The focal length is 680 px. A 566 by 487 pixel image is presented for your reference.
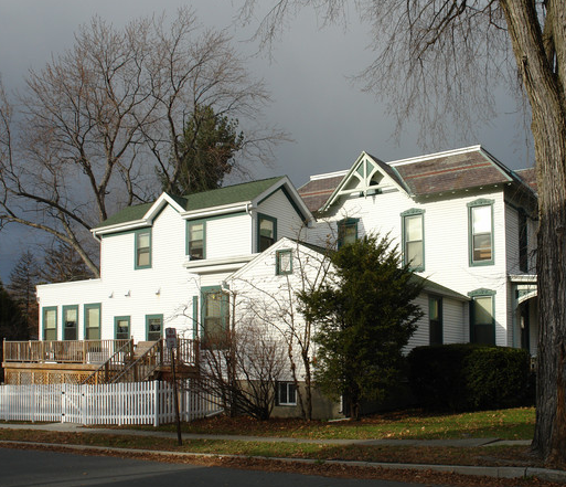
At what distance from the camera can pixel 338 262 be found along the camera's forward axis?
58.7 feet

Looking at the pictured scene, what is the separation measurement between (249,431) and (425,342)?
8.23 metres

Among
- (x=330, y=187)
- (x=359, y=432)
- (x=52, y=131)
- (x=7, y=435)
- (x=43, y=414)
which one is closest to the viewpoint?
(x=359, y=432)

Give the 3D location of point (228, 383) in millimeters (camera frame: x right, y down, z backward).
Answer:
(-1481, 3838, -18675)

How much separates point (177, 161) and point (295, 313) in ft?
79.3

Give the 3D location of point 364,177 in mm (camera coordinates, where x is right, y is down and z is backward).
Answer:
(3191, -2586, -26788)

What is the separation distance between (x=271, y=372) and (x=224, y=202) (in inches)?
372

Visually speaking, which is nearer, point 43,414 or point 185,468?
point 185,468

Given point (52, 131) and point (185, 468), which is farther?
point (52, 131)

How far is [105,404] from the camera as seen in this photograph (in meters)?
20.0

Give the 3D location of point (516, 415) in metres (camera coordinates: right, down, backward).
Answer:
(5.89, 4.34, -17.20)

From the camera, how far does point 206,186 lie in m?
42.1

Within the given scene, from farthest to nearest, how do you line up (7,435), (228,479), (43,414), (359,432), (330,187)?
1. (330,187)
2. (43,414)
3. (7,435)
4. (359,432)
5. (228,479)

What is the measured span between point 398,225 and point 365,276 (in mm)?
9286

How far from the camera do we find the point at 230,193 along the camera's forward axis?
27101mm

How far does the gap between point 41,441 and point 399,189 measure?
15.4 meters

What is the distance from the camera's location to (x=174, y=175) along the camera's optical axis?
136 ft

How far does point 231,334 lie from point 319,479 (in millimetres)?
8581

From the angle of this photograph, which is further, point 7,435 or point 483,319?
point 483,319

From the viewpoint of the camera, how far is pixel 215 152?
4198cm

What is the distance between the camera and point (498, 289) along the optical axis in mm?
23916

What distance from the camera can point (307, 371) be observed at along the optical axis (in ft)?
59.5

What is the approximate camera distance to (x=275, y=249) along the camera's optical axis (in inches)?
826
